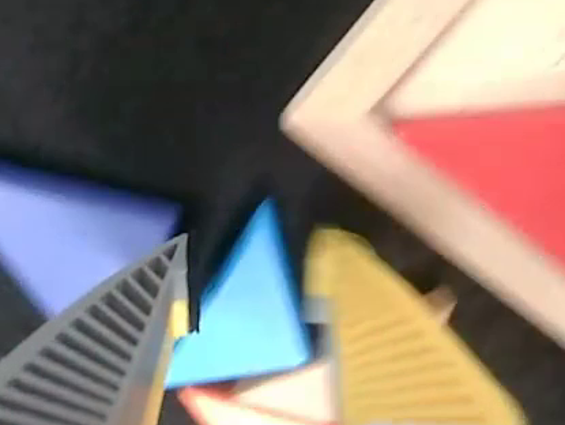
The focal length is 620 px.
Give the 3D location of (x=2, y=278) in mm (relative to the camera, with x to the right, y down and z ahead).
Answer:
(-59, 14, 127)

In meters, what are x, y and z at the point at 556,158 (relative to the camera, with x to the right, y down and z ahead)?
(0.047, -0.009, 0.111)

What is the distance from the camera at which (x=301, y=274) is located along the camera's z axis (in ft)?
0.421

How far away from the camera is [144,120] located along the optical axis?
11.3 cm

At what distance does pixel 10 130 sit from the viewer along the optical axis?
0.113 meters

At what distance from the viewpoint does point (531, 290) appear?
0.403ft

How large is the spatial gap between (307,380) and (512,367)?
43 mm

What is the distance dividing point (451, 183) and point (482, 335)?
38 millimetres

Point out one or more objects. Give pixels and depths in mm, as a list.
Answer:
- darker blue triangle (55, 230): 116 mm
- light blue triangle (241, 309): 126 mm

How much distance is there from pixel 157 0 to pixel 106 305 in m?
0.053

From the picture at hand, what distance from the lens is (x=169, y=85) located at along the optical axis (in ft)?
0.358

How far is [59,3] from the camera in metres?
0.103

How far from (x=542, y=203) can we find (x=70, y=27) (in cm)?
8.9

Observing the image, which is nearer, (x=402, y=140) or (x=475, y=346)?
(x=402, y=140)

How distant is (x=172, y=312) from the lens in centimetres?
11.3

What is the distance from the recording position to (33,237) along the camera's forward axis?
0.384ft

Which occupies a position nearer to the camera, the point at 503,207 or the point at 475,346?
the point at 503,207
